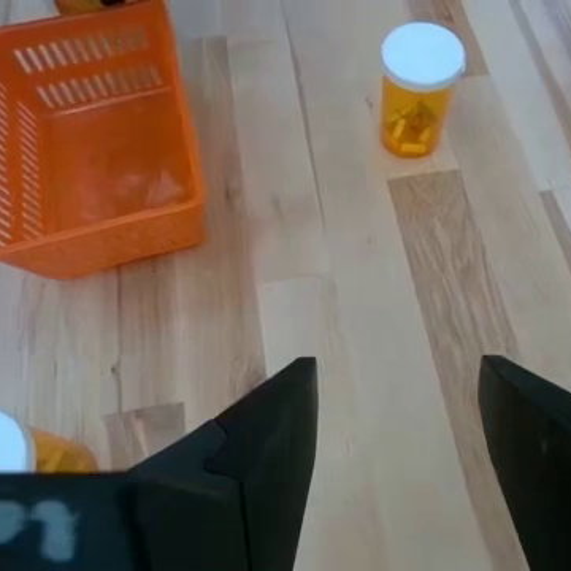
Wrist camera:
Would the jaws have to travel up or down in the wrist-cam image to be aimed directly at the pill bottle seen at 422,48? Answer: up
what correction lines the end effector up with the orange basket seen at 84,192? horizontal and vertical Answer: left 17.7cm and up 0.5cm
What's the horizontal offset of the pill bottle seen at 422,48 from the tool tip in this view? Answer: right 2.4cm
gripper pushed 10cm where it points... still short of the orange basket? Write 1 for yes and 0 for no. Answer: 1
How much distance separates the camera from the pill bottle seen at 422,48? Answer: roughly 27.4cm
